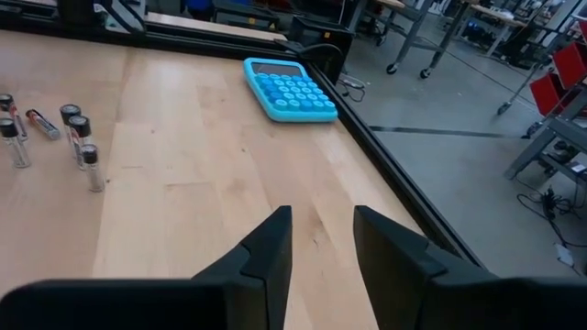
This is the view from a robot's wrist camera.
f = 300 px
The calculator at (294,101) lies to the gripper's left.
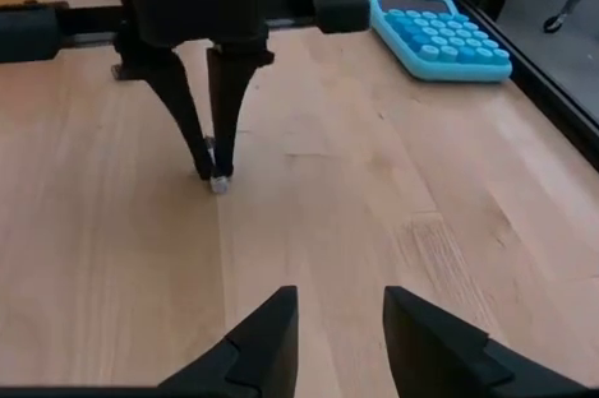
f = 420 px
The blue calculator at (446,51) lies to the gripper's right.
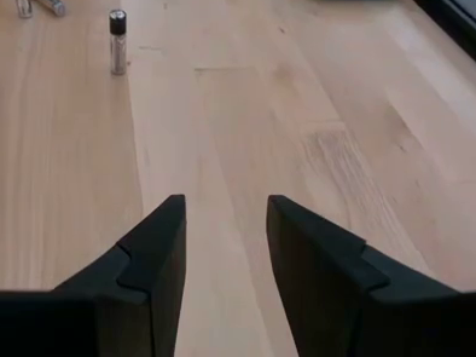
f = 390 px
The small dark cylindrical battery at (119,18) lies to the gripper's left.
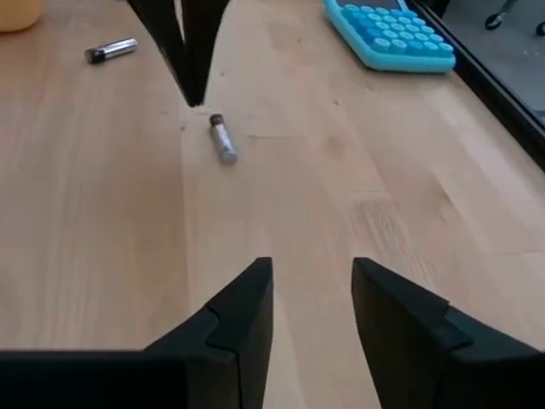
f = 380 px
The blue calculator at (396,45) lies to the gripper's right.
